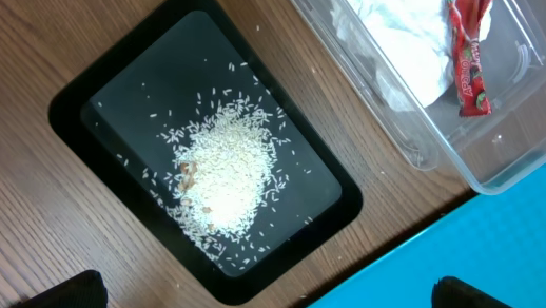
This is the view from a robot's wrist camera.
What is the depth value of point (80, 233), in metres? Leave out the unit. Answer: 0.367
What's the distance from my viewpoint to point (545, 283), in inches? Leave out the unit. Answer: 16.6
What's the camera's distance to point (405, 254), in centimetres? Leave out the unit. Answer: 40.1
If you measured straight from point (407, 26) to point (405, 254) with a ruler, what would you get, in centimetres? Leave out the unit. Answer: 25.2
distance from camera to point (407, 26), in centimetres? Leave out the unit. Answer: 33.2
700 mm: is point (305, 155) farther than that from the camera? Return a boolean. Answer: False
